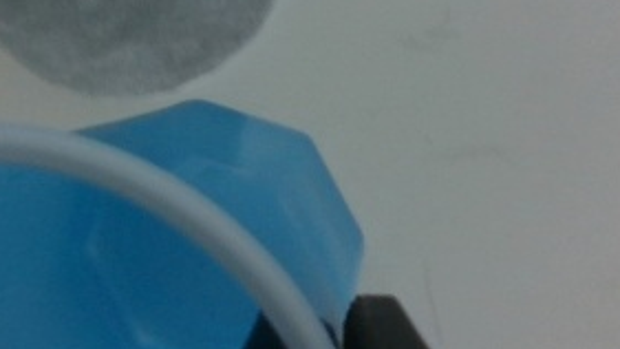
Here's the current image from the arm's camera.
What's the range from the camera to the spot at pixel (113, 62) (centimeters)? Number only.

25.0

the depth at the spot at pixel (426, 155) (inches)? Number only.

10.1

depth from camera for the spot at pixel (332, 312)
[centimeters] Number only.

25.1

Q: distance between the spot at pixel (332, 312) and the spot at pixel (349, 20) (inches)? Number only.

2.9

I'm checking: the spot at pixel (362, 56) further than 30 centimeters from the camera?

no

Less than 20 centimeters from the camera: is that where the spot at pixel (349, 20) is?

no

